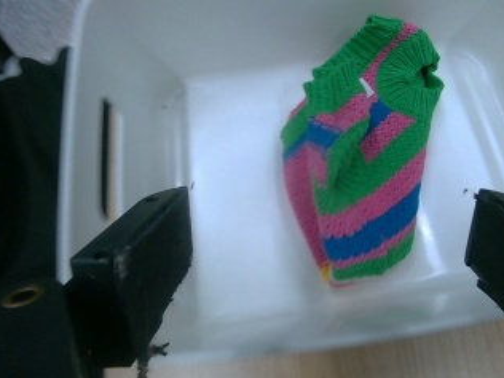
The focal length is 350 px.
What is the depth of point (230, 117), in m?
0.253
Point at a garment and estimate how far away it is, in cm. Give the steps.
Location: (359, 152)
Opposite edges: (280, 136), (425, 163)
Size in pixels = √((425 − 280)² + (163 − 136)²) = 147 px
Physical size ≈ 9.2 cm
Distance from the camera = focal length × physical size / size in pixels = 350 × 9.2 / 147 = 21.9 cm
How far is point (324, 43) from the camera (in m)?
0.255
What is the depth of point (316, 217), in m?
0.208
